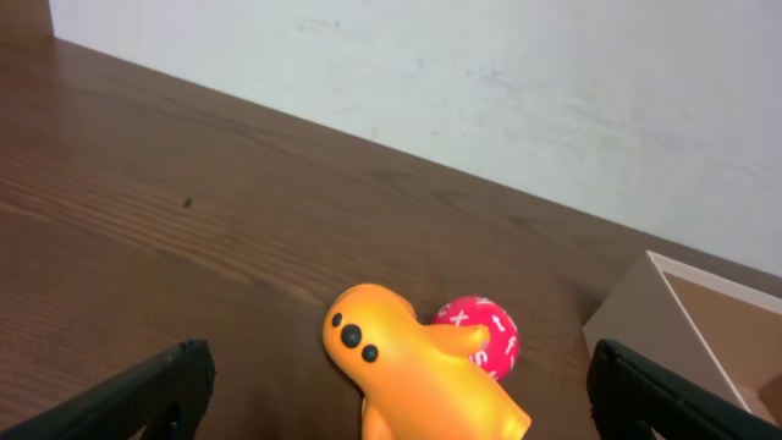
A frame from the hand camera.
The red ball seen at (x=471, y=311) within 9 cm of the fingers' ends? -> No
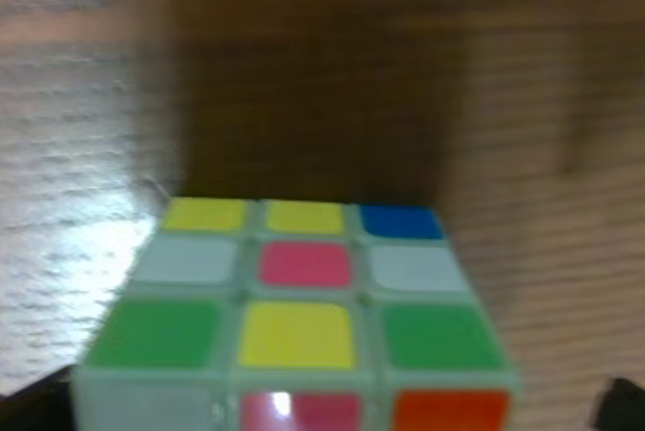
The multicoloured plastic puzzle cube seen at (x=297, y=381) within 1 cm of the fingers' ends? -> No
